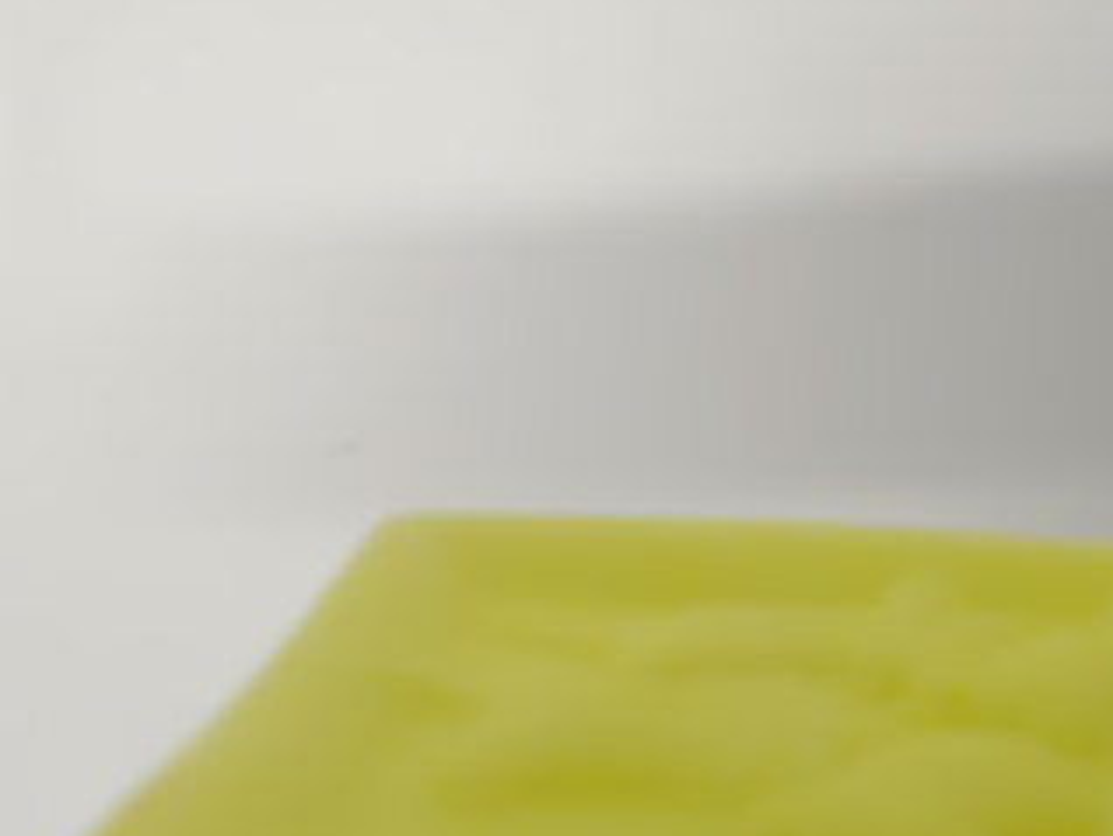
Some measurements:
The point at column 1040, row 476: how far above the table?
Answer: It's 0.0cm up.
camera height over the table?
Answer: It's 24.2cm up.
